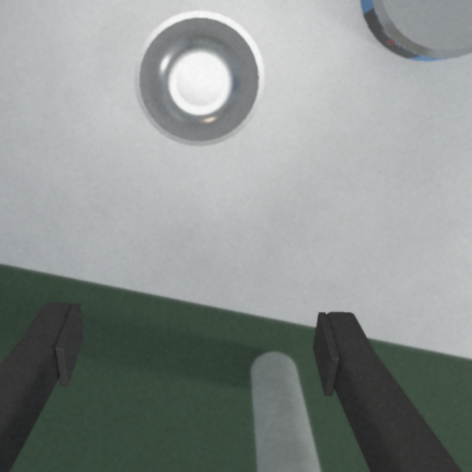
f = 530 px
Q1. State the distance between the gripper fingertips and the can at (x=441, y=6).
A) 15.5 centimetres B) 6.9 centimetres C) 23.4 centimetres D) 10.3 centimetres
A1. C

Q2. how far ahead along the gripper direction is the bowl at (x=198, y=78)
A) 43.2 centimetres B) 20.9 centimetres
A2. B

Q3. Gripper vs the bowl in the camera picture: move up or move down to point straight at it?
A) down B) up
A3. B

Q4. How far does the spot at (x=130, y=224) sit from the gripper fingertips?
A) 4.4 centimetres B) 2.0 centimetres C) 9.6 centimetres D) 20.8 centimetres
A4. D

